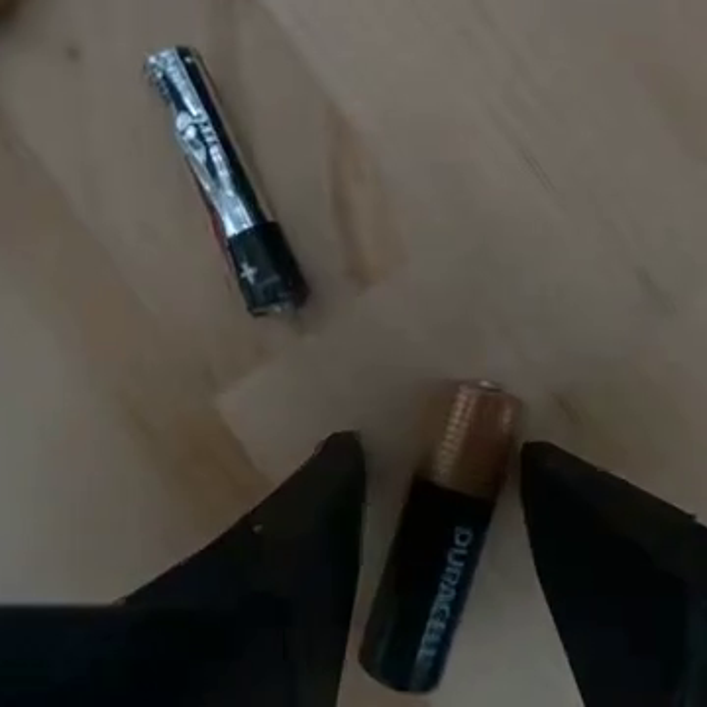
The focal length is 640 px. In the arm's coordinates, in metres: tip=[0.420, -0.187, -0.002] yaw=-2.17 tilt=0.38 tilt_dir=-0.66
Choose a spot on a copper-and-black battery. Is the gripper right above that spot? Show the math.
Copper-and-black battery: pixel (440, 560)
Where the gripper would land: (440, 470)
Gap right in the picture: about -0.001 m
Gap up in the picture: about -0.011 m
Picture right, in the arm's axes = (cos(yaw), sin(yaw)) = (cos(-2.17), sin(-2.17)) = (-0.564, -0.826)
Picture up, in the arm's axes = (-sin(yaw), cos(yaw)) = (0.826, -0.564)
Move = gap right * picture right + gap up * picture up = -0.001 * (-0.564, -0.826) + (-0.011) * (0.826, -0.564) = (-0.009, 0.007) m
New position = tip + move = (0.420, -0.187) + (-0.009, 0.007) = (0.411, -0.180) m
Length of the move = sqrt((-0.009)^2 + 0.007^2) = 0.011 m
Lined up (within 0.02 m)? 0.011 < 0.02, so yes
